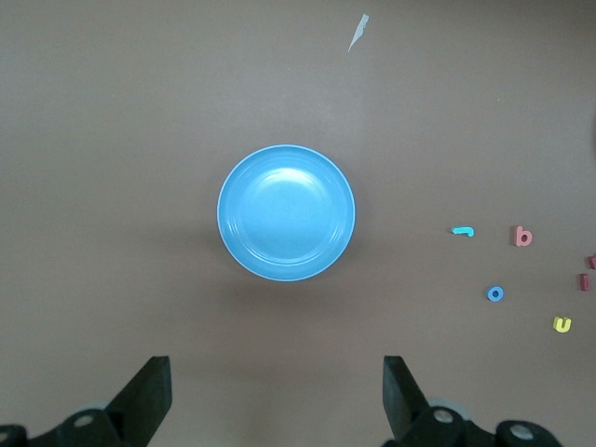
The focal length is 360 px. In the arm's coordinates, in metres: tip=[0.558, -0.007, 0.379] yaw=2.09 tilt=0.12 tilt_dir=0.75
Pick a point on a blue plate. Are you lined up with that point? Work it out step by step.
Blue plate: pixel (286, 209)
Where the gripper would land: (286, 218)
Error right in the picture ≈ -0.001 m
Error up in the picture ≈ 0.014 m
Picture right, in the arm's axes = (cos(yaw), sin(yaw)) = (cos(2.09), sin(2.09)) = (-0.496, 0.868)
Picture up, in the arm's axes = (-sin(yaw), cos(yaw)) = (-0.868, -0.496)
Move = error right · picture right + error up · picture up = -0.001 · (-0.496, 0.868) + 0.014 · (-0.868, -0.496) = (-0.012, -0.008) m
Goal = tip + move = (0.558, -0.007) + (-0.012, -0.008) = (0.546, -0.015) m
Distance to move = √((-0.012)² + (-0.008)²) = 0.014 m
Lined up (within 0.02 m)? 0.014 < 0.02, so yes
